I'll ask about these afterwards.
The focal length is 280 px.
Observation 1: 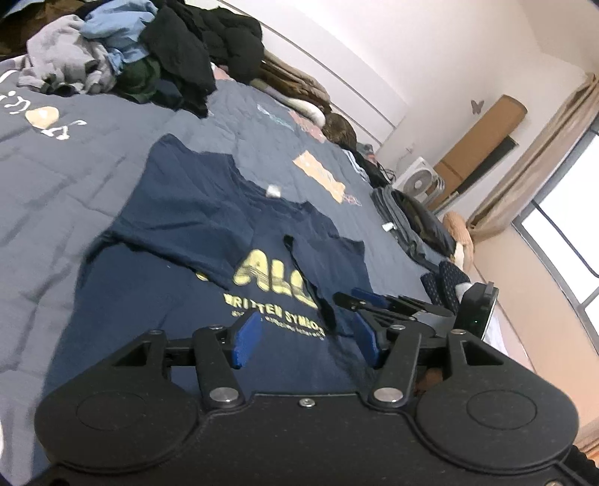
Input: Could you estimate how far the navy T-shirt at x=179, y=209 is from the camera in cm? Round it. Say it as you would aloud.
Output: thirty centimetres
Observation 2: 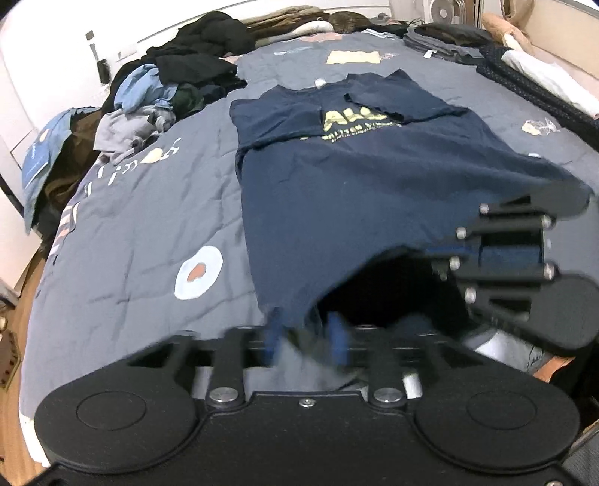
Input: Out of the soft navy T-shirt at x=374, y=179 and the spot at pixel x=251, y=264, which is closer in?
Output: the spot at pixel x=251, y=264
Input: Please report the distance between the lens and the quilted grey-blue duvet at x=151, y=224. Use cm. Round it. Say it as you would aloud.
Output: thirty-eight centimetres
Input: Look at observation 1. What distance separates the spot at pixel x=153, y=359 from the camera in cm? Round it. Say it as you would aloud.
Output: seven centimetres
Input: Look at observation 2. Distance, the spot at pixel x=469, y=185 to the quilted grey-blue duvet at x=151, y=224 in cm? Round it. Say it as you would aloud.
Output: forty-five centimetres
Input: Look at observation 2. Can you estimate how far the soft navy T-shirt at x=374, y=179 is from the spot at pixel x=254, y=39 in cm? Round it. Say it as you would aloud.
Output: one hundred thirty-four centimetres
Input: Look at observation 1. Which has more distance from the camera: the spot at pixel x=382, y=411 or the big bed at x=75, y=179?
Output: the big bed at x=75, y=179
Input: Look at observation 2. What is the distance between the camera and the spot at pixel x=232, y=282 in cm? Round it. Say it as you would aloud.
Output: twenty-nine centimetres
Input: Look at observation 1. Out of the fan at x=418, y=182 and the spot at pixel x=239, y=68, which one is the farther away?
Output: the fan at x=418, y=182
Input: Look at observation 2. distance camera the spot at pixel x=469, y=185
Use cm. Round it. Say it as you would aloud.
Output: thirty centimetres
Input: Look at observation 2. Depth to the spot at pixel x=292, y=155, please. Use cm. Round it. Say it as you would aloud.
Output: forty-one centimetres
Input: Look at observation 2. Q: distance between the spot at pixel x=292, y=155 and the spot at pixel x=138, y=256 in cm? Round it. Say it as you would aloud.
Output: twenty-seven centimetres
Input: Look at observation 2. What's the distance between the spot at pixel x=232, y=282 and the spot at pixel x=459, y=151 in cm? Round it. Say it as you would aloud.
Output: thirty-six centimetres
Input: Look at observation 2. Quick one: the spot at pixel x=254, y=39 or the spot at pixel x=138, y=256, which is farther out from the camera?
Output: the spot at pixel x=254, y=39
